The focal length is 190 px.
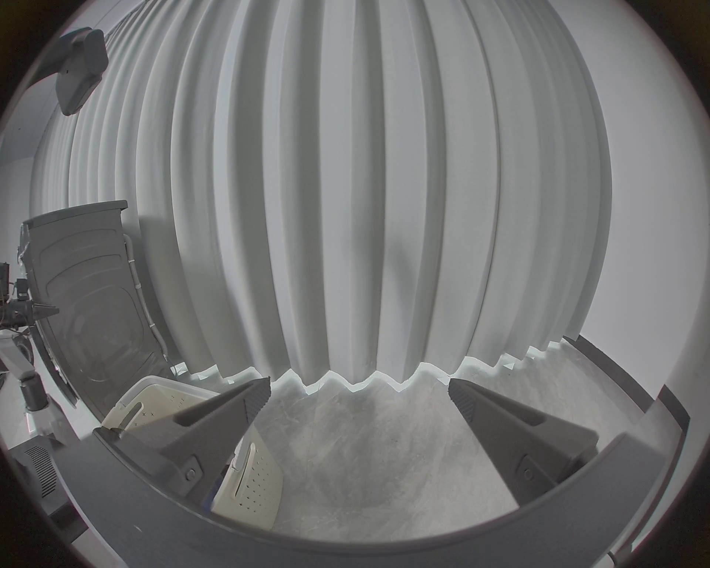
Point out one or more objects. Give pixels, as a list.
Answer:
- basket (149, 399)

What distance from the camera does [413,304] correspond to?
61.8cm

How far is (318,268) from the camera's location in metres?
0.634

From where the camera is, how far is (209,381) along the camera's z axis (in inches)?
28.42

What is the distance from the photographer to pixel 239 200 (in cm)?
50.2

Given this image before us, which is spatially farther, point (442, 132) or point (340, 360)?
point (340, 360)

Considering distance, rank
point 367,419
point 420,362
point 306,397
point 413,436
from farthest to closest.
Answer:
point 420,362, point 306,397, point 367,419, point 413,436

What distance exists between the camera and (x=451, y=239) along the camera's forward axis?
61.9 centimetres

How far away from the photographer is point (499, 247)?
62.5 cm

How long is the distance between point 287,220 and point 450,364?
840mm

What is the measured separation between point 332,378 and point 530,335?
0.972 m

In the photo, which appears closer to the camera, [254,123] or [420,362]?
[254,123]

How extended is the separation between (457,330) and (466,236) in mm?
359

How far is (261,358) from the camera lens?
0.691 m

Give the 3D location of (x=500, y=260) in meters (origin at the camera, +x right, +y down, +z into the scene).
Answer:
(0.566, -0.088, 0.637)

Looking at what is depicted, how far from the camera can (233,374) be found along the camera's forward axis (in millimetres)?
756

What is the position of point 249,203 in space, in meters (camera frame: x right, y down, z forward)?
(-0.332, -0.252, 0.529)

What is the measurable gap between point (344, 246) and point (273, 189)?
0.279 metres
